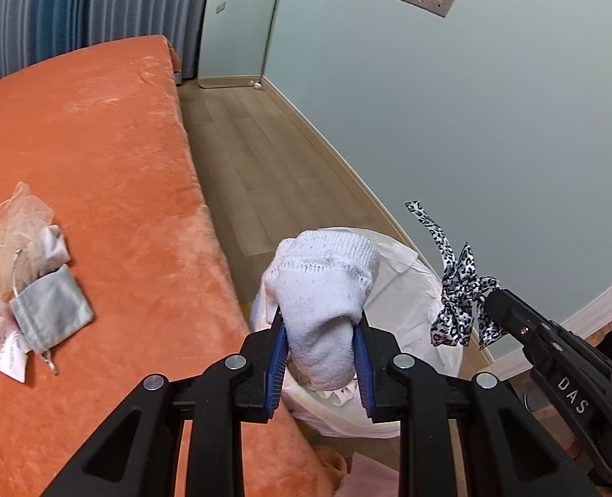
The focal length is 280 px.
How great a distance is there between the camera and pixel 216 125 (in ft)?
4.399

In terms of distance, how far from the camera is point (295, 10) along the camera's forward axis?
4.052ft

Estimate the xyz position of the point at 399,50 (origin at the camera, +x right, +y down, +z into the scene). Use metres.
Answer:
(0.352, -0.759, 0.817)

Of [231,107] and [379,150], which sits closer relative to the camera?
[379,150]

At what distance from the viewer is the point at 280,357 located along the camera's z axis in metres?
0.087

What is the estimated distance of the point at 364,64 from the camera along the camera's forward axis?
3.242ft

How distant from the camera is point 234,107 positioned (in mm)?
1508

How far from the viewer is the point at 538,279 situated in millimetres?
629

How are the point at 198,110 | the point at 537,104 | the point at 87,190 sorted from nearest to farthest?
the point at 87,190
the point at 537,104
the point at 198,110

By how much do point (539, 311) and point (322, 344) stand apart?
3.051 ft

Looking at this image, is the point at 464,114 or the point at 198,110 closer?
the point at 464,114

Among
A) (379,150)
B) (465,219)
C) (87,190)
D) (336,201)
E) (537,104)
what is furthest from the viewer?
(336,201)

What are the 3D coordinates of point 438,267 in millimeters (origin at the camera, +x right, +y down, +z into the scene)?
(505, 78, 973)

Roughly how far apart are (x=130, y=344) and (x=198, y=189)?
261mm

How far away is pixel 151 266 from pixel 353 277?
0.270 meters

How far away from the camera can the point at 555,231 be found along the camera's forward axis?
555 mm

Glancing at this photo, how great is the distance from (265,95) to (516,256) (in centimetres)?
176.6

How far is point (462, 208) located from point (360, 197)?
0.497 metres

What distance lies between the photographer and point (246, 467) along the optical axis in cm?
18.9

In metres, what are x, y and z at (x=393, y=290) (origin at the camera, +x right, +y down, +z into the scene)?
(0.130, 0.063, 0.398)

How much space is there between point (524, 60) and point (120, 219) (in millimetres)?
1012

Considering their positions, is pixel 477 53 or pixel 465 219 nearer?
pixel 477 53

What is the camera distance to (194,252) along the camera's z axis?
322 mm
